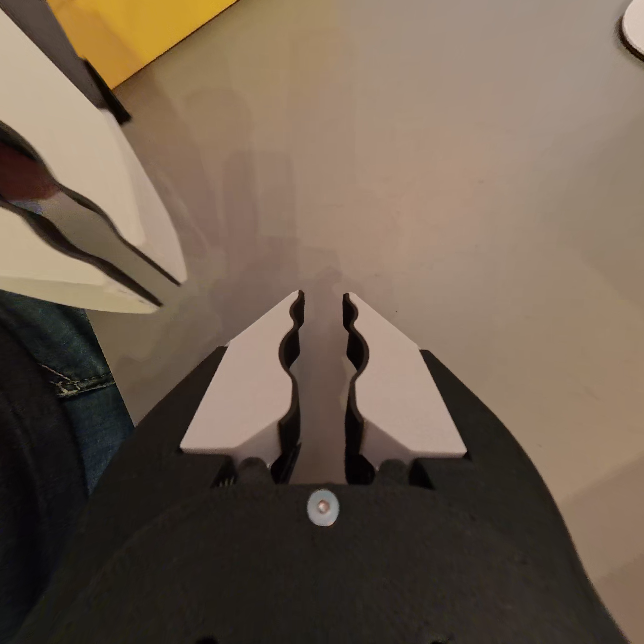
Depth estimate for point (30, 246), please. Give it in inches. 3.1 inches
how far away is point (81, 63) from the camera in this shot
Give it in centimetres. 7.8 centimetres
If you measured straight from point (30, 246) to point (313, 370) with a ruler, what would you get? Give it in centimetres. 13.1 centimetres
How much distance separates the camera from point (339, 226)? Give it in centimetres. 18.3 centimetres
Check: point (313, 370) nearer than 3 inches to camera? No
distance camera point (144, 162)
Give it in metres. 0.211 metres
